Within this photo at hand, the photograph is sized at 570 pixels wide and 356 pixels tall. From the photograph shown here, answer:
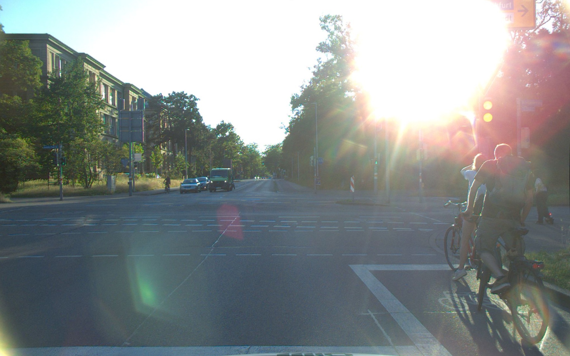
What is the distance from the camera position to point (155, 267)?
7992mm

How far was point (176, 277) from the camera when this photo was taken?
723 centimetres

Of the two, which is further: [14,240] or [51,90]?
[51,90]

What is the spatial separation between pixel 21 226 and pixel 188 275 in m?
11.4

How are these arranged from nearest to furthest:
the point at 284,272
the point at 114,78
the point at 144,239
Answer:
the point at 284,272, the point at 144,239, the point at 114,78

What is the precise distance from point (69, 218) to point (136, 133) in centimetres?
2472

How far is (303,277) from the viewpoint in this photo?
730 centimetres

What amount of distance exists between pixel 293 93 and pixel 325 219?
1522 inches

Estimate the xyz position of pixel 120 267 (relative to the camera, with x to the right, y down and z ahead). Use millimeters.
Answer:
(-2905, 1504, 8207)

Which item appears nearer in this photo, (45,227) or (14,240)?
(14,240)

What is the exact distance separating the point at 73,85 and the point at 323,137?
86.1ft

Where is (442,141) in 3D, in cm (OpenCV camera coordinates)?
(1369, -291, 4303)

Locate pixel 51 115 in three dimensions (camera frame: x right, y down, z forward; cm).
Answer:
(-2235, -537, 4503)

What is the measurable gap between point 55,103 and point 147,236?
3808cm

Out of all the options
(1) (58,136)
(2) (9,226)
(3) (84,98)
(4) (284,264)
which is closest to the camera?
(4) (284,264)

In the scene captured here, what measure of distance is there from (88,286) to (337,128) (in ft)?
131

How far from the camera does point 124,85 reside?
261ft

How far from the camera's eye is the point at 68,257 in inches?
364

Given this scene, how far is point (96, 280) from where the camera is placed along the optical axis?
7114 mm

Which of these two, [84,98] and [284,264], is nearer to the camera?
[284,264]

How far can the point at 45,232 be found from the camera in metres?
13.9

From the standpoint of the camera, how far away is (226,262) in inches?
337

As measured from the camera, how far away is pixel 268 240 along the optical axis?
11.5m
